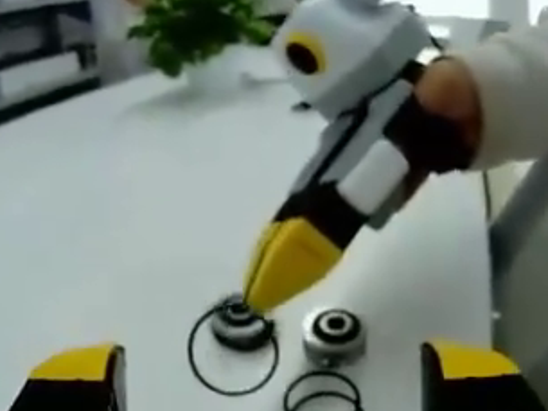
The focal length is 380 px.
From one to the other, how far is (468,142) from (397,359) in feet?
0.461

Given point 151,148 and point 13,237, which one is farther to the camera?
point 151,148

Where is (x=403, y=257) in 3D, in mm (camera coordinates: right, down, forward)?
(111, 46, 315)

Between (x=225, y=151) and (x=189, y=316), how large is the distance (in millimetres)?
336

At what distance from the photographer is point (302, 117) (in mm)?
704

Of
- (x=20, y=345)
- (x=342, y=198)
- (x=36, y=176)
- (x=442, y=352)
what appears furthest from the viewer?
(x=36, y=176)

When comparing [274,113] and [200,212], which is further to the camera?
[274,113]

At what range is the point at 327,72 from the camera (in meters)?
0.200

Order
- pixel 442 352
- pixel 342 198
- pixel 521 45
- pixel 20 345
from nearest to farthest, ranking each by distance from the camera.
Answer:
1. pixel 442 352
2. pixel 342 198
3. pixel 521 45
4. pixel 20 345

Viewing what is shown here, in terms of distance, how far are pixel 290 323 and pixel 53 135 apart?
73.2 cm

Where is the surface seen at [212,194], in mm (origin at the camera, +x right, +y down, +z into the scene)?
(-71, -12, 443)

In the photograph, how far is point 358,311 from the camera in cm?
26.5

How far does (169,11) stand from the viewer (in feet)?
2.545

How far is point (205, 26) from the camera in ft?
2.570

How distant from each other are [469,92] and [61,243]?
38.8 centimetres

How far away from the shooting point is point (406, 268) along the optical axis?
301 mm

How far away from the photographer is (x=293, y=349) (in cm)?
23.9

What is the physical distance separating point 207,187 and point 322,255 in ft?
1.023

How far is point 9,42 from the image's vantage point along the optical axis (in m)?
2.096

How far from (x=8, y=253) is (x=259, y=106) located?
1.920 feet

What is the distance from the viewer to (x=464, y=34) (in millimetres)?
4276

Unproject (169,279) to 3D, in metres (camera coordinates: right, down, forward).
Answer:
(-0.086, 0.062, 0.307)

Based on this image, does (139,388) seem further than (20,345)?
No
